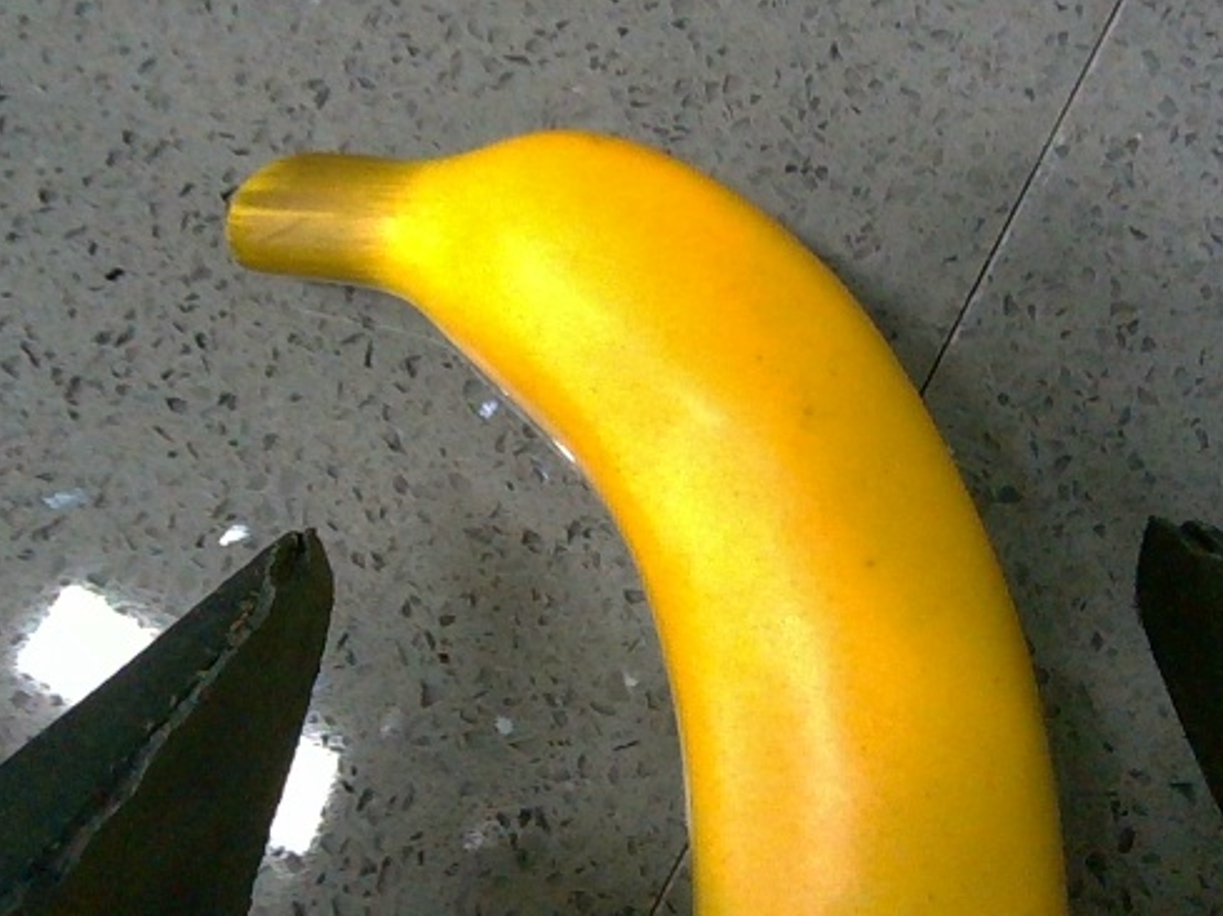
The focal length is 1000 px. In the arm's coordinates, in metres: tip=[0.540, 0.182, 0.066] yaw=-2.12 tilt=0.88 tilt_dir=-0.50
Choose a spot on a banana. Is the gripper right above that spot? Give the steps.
Banana: pixel (751, 429)
Going straight down, the gripper lands at: (699, 550)
Gap right in the picture ~ 0.005 m
Gap up in the picture ~ 0.013 m
Picture right, in the arm's axes = (cos(yaw), sin(yaw)) = (cos(-2.12), sin(-2.12)) = (-0.522, -0.853)
Picture up, in the arm's axes = (-sin(yaw), cos(yaw)) = (0.853, -0.522)
Move = gap right * picture right + gap up * picture up = 0.005 * (-0.522, -0.853) + 0.013 * (0.853, -0.522) = (0.008, -0.011) m
Goal = tip + move = (0.540, 0.182) + (0.008, -0.011) = (0.548, 0.171) m
Length of the move = sqrt(0.008**2 + (-0.011)**2) = 0.014 m
Lined up (within 0.02 m)? 0.014 < 0.02, so yes
